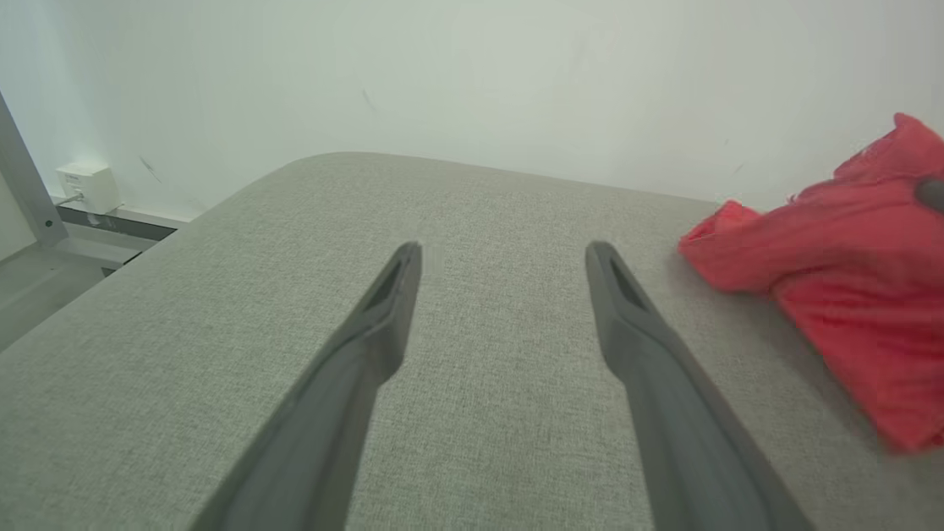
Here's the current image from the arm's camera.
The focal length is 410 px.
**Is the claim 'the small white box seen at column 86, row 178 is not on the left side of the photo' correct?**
no

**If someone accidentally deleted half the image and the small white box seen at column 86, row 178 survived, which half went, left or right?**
right

